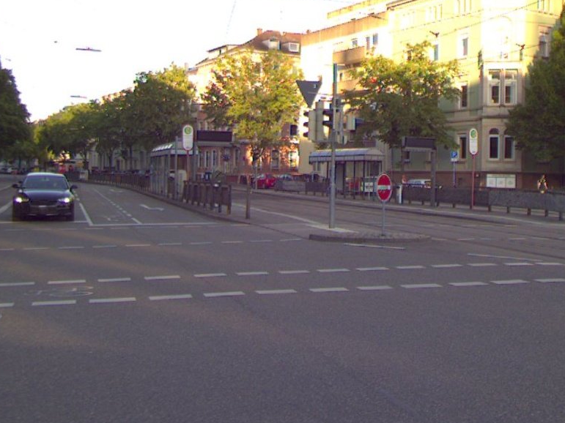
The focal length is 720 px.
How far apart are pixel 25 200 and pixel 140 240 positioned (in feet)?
28.9

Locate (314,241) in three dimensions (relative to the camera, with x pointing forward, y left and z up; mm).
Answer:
(14754, -666, -588)

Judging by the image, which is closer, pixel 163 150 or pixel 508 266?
pixel 508 266

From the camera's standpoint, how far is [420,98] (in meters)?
52.4

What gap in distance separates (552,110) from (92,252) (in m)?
38.1

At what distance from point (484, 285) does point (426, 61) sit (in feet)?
146

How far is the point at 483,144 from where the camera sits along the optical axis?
172ft

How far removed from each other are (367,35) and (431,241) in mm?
53098

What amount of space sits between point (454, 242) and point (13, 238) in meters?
9.23

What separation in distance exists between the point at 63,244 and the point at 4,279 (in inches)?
166

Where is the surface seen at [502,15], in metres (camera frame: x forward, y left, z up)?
(53.15, -16.60, 14.26)

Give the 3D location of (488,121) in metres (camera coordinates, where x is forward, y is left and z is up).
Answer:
(52.42, -15.21, 6.41)

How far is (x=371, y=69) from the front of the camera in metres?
52.2

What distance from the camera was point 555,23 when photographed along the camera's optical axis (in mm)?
46630

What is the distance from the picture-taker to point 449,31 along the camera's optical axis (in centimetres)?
5618

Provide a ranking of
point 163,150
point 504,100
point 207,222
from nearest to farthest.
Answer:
point 207,222 < point 163,150 < point 504,100

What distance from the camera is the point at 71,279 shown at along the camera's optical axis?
9987 millimetres

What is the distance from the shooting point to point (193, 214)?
22.6 meters

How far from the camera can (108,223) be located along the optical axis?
19262 millimetres

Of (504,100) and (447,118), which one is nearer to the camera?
(504,100)

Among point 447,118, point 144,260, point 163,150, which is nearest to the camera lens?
point 144,260

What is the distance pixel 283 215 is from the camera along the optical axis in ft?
72.5
